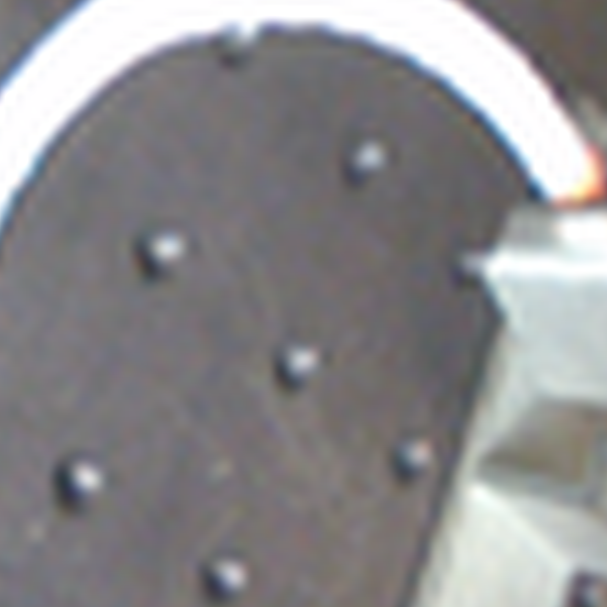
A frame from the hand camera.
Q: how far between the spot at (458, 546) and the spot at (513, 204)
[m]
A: 0.042 m
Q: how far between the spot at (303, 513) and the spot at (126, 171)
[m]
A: 0.045 m
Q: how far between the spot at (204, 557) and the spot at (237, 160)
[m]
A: 0.040 m
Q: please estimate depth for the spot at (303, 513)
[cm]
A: 16.2 cm
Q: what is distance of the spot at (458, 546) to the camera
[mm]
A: 175 mm
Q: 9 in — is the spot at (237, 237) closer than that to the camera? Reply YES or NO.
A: YES
